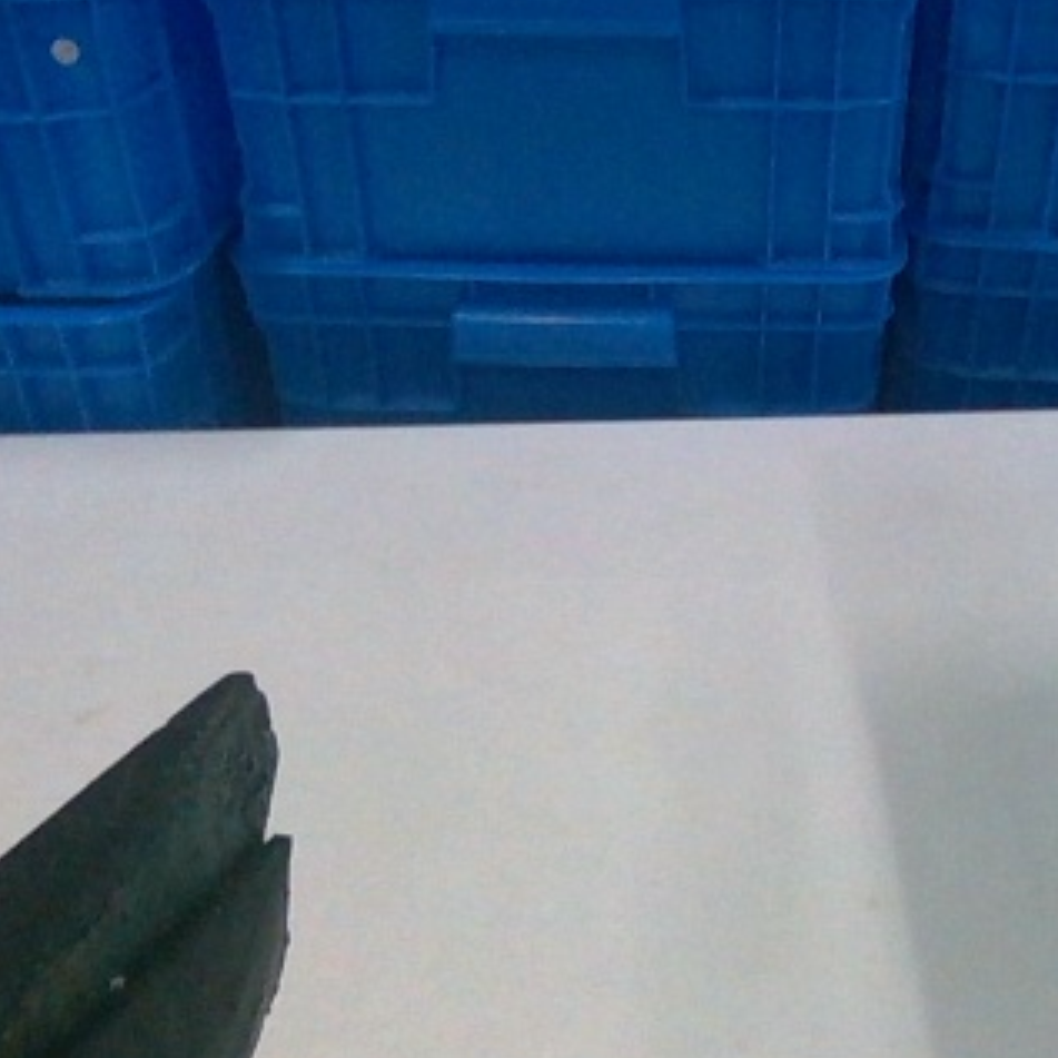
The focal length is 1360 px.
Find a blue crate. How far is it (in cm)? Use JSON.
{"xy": [645, 85], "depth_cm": 57.0}
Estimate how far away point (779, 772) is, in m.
0.42
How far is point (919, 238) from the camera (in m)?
0.66
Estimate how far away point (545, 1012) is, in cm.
34.7
